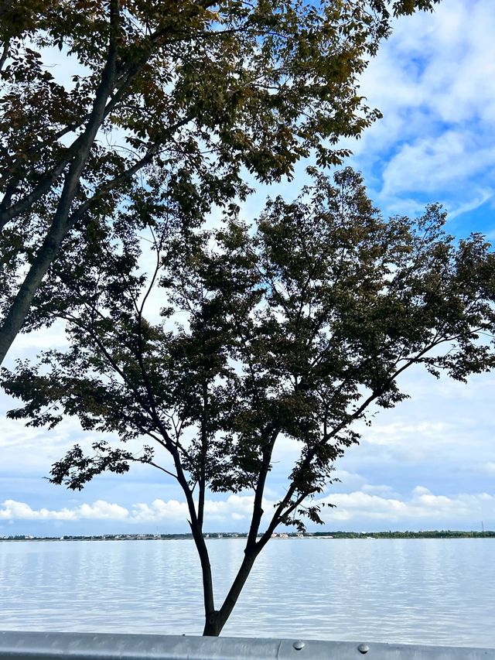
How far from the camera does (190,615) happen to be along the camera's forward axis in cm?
3944

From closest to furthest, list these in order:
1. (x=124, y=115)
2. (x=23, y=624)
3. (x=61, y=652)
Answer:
1. (x=61, y=652)
2. (x=124, y=115)
3. (x=23, y=624)

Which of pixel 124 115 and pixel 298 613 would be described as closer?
pixel 124 115

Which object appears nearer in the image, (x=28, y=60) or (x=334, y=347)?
(x=28, y=60)

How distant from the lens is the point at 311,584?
65.9 meters

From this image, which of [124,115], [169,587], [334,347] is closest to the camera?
[124,115]

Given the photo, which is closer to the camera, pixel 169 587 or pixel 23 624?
pixel 23 624

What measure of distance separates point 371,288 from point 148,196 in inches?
243

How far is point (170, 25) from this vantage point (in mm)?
9492

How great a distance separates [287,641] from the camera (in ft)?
8.91

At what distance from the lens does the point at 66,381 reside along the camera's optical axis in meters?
16.6

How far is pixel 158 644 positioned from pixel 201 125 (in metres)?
9.82

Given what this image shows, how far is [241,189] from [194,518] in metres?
8.64

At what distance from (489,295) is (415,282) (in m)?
1.86

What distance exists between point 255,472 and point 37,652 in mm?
13534

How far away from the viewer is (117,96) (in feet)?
33.5

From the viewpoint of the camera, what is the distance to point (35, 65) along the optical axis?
11.3m

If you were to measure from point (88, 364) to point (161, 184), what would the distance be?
5.28 metres

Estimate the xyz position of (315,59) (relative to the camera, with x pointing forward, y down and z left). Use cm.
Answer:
(1060, -446, -112)

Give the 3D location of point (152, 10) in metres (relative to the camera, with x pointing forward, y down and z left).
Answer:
(9.44, -4.69, 1.39)

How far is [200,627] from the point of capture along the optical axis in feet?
110

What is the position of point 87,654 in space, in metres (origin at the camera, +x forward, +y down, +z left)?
(2.82, 1.43, 0.71)

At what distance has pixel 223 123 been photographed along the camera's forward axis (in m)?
10.8
